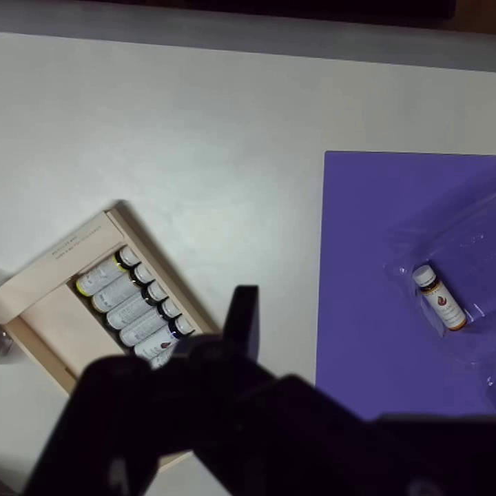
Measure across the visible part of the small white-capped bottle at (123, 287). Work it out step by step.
True span: about 7.6 cm
Opposite edges: (93, 308), (149, 270)
Span in the image = sqrt((149 - 93)^2 + (308 - 270)^2) = 68 px
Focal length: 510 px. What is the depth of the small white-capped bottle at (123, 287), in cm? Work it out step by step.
Depth = focal length * true span / span in the image = 510 * 7.6 / 68 = 57.0 cm
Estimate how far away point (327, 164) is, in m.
0.521
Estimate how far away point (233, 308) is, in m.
0.141
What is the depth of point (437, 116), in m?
0.506
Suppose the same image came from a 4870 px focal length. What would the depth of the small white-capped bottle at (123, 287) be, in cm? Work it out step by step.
Depth = focal length * true span / span in the image = 4870 * 7.6 / 68 = 544.3 cm
